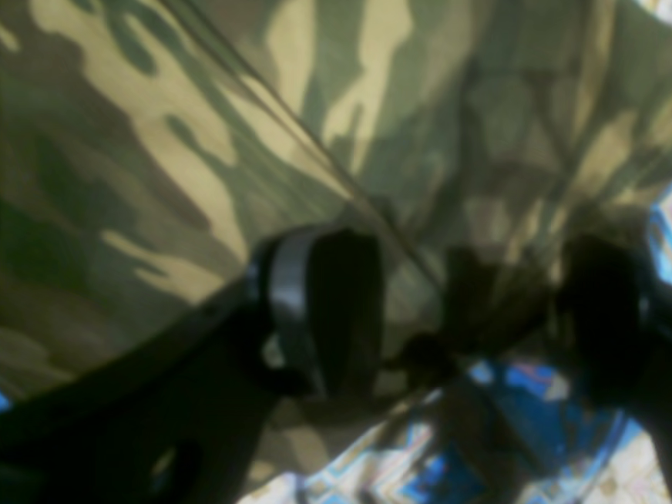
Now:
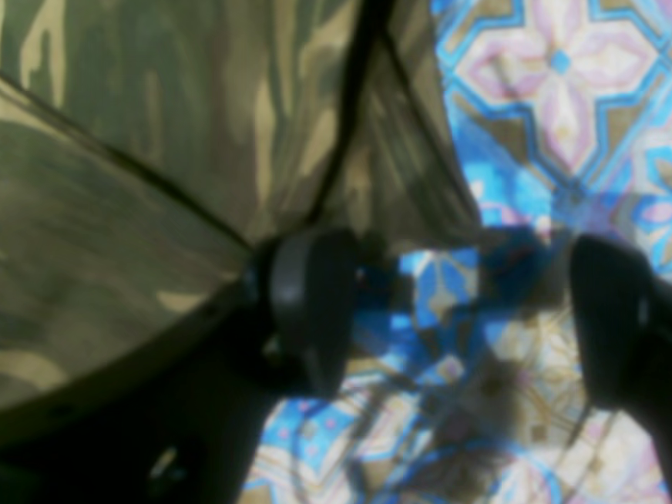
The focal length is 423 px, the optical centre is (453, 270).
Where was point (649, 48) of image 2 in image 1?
out of view
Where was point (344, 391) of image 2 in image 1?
hidden
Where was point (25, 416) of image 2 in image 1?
on the gripper
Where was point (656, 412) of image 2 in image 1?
on the gripper
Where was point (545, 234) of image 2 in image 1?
out of view
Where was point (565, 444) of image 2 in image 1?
out of view
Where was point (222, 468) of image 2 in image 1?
on the gripper
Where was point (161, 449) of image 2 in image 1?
on the gripper
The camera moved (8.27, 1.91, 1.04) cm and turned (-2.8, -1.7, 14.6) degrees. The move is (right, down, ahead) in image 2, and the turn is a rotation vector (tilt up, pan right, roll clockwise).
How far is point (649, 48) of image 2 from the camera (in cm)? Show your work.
Match in image 1: out of view, so can't triangulate
Depth ~ 17.8 cm
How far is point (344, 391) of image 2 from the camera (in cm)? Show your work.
Match in image 1: hidden, so can't triangulate
Depth ~ 17.5 cm
